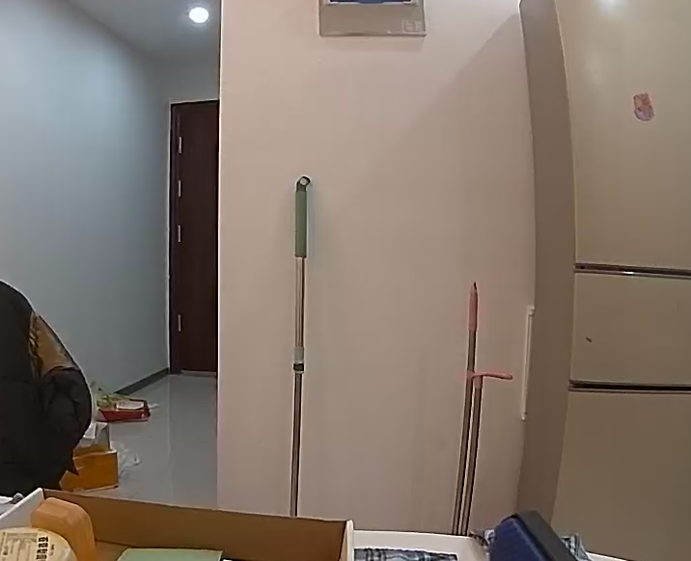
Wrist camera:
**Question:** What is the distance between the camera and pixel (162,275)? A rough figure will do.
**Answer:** Approximately 15 feet

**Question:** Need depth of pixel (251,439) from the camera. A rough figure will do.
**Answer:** Approximately 6 feet

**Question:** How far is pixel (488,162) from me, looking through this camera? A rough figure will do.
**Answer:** Approximately 6 feet

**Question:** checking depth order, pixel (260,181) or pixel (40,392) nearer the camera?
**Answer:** Pixel (40,392)

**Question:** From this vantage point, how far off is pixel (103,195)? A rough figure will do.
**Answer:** Approximately 11 feet

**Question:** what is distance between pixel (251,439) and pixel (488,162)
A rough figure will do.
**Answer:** Approximately 4 feet

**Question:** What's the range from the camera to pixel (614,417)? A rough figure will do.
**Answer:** Approximately 4 feet

